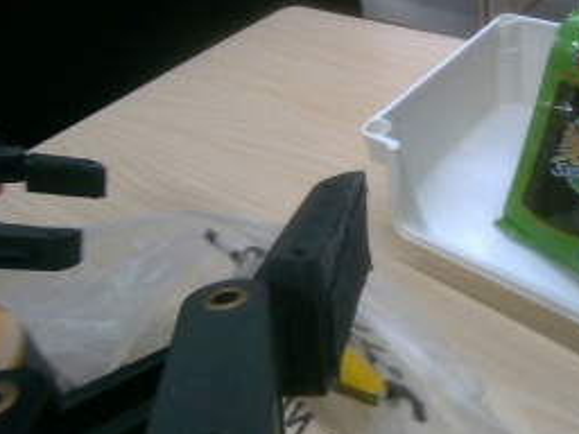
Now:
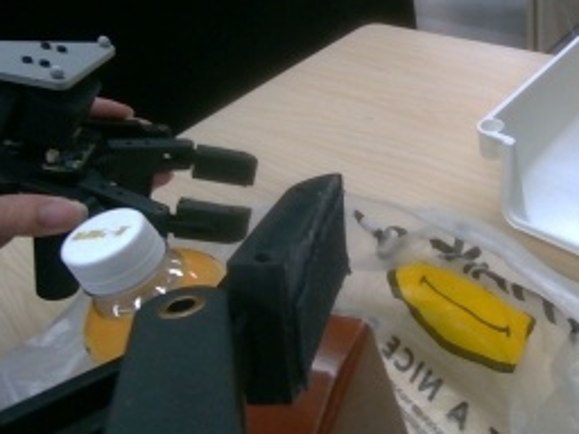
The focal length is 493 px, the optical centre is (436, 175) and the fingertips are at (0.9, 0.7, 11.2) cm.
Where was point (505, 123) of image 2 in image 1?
[393, 123]
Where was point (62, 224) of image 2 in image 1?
out of view
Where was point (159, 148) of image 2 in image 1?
out of view
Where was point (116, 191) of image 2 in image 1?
out of view
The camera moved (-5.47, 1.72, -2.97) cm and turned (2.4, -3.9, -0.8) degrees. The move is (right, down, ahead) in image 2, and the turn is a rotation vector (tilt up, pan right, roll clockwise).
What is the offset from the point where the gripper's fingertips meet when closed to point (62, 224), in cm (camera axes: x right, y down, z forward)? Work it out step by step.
In image 1: out of view, so can't triangulate
Depth ≈ 23.8 cm
Right of the camera ≈ -18.3 cm
Down from the camera ≈ 2.4 cm
Offset = (right, down, depth) - fingertips = (-18.3, 2.4, 23.8) - (0.9, 0.7, 11.2) = (-19.2, 1.7, 12.6) cm
Is that point where the fingertips would close? no
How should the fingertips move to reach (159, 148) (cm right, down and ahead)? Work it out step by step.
In image 1: out of view, so can't triangulate
Depth ≈ 30.9 cm
Right of the camera = (x - centre x) * depth / focal length = (159 - 436) * 30.9 / 493 = -17.4 cm
Down from the camera = (y - centre y) * depth / focal length = (148 - 175) * 30.9 / 493 = -1.7 cm
Offset = (right, down, depth) - fingertips = (-17.4, -1.7, 30.9) - (0.9, 0.7, 11.2) = (-18.3, -2.4, 19.7) cm
Is that point where the fingertips would close? no
